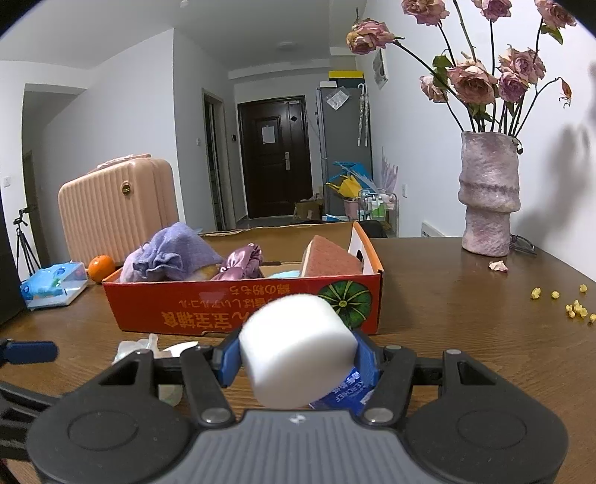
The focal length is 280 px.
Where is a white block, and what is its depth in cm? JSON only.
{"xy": [297, 347], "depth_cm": 10.5}
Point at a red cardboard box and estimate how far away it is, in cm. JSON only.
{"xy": [172, 306], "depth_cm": 27.9}
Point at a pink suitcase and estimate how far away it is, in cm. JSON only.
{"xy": [112, 209], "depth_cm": 49.0}
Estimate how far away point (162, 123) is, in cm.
233.3
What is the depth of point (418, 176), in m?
1.43
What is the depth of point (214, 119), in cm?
360.7
